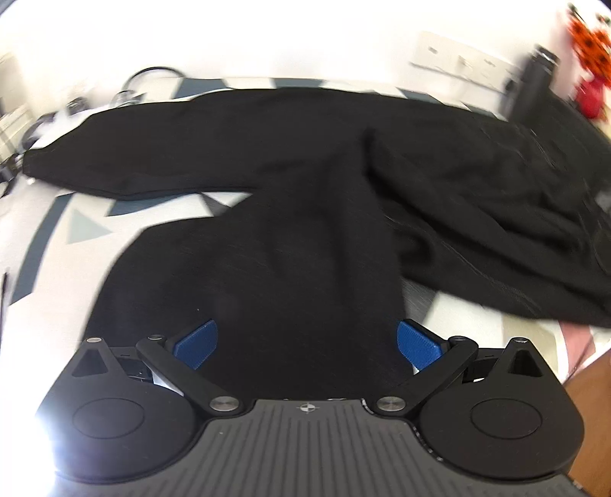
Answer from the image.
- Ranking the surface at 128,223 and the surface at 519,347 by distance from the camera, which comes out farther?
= surface at 128,223
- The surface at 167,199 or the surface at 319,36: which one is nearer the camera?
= surface at 167,199
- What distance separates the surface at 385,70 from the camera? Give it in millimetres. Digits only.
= 493
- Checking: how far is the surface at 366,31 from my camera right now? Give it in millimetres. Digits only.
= 424
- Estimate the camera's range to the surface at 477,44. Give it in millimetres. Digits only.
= 432
